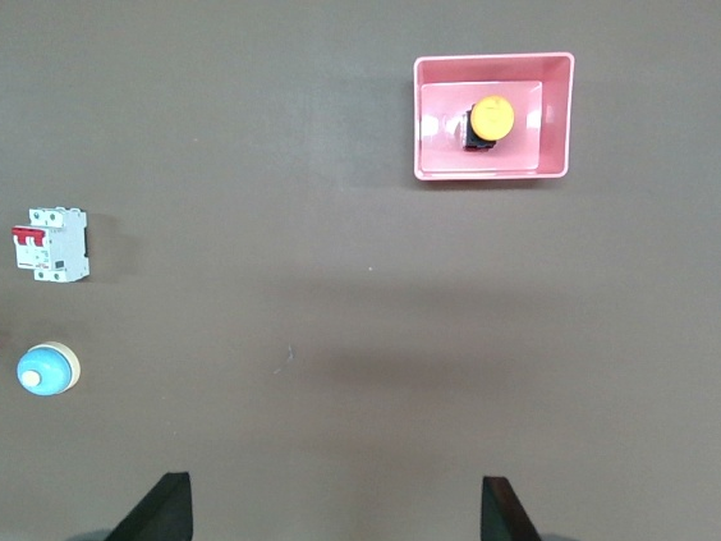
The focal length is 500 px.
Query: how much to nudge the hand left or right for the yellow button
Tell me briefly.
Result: About 119 mm right, I think.
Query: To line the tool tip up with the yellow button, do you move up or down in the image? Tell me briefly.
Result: I'd say up.
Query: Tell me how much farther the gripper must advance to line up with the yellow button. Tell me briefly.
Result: I'd say 304 mm.
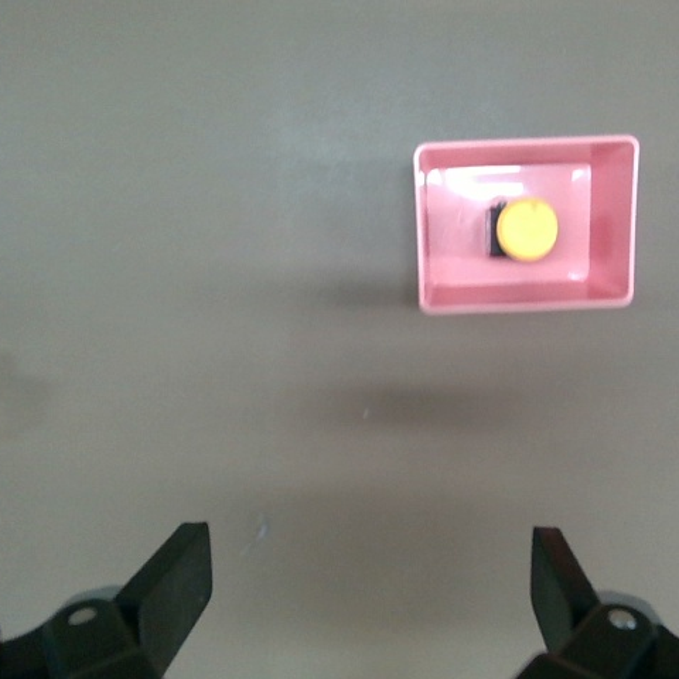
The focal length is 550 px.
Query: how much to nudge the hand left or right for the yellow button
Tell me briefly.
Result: About 85 mm right, I think.
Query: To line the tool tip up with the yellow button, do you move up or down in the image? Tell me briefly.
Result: I'd say up.
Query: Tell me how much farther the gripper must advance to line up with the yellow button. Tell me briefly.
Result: I'd say 198 mm.
